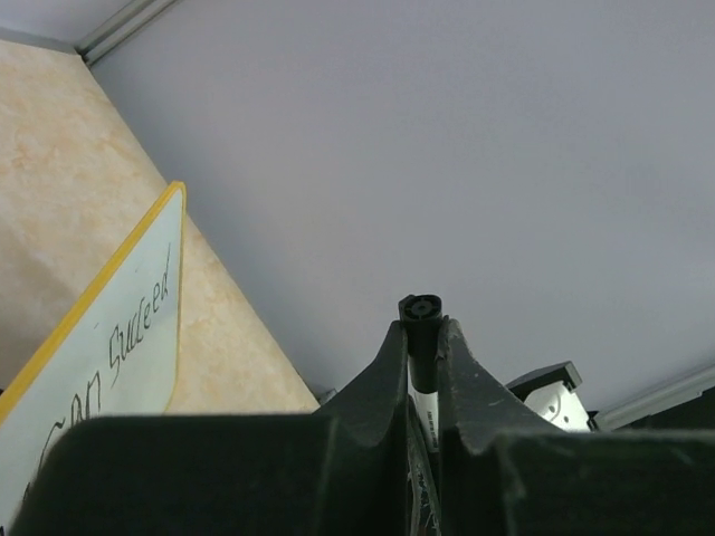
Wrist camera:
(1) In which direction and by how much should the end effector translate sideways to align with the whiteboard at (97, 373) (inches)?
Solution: left: 8.5
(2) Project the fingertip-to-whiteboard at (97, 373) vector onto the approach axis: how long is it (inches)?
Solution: 2.7
